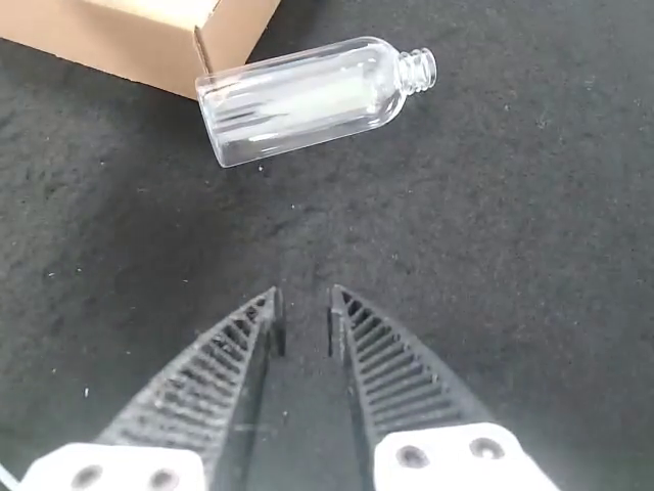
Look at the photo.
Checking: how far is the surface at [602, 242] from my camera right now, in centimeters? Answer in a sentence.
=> Its depth is about 21.4 centimeters.
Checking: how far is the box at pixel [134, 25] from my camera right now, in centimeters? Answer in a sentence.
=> Its depth is about 21.0 centimeters.
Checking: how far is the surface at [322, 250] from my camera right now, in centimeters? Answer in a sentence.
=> Its depth is about 21.3 centimeters.
